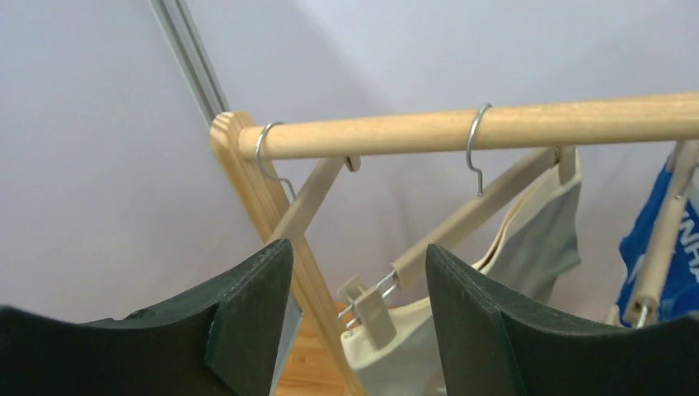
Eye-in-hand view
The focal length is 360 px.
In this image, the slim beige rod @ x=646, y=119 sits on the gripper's right.
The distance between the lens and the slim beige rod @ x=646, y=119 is 20.4 cm.
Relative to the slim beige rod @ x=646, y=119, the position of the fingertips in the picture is lower.
